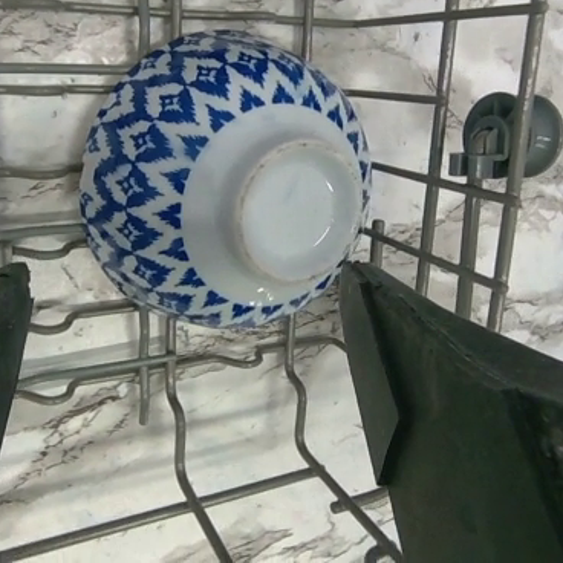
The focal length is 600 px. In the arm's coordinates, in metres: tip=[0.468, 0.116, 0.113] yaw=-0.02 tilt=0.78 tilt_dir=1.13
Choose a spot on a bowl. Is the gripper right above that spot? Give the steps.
Bowl: pixel (227, 184)
Spot straight below the gripper: (139, 238)
Gap right in the image ≈ 0.025 m
Gap up in the image ≈ 0.017 m
Image right, in the arm's axes = (cos(yaw), sin(yaw)) = (cos(-0.02), sin(-0.02)) = (1.000, -0.020)
Image up, in the arm's axes = (-sin(yaw), cos(yaw)) = (0.020, 1.000)
Move = gap right * image right + gap up * image up = 0.025 * (1.000, -0.020) + 0.017 * (0.020, 1.000) = (0.025, 0.017) m
New position = tip + move = (0.468, 0.116) + (0.025, 0.017) = (0.493, 0.133) m
Length of the move = sqrt(0.025^2 + 0.017^2) = 0.030 m
Lined up (within 0.02 m)? 0.030 >= 0.02, so no
